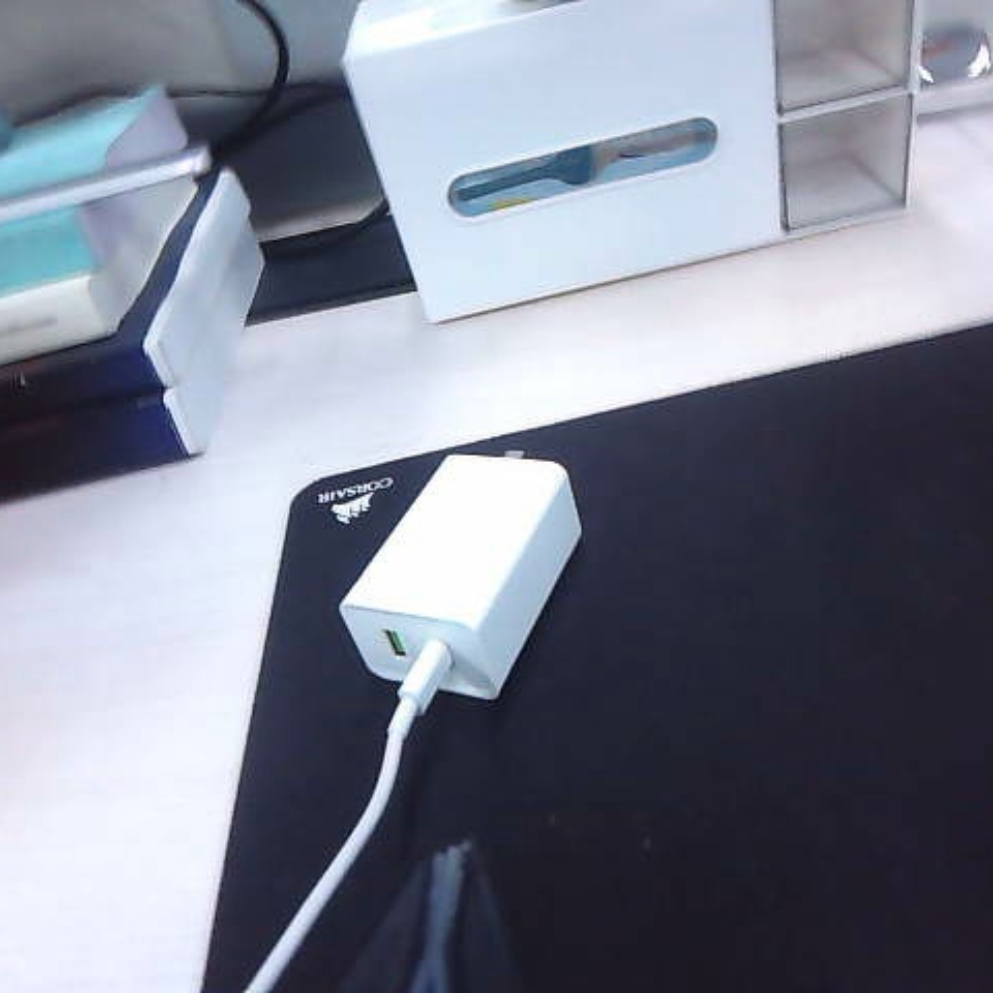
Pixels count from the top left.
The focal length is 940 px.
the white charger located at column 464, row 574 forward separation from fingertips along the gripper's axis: 148 millimetres
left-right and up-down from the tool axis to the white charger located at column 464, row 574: left by 13 millimetres, then down by 74 millimetres
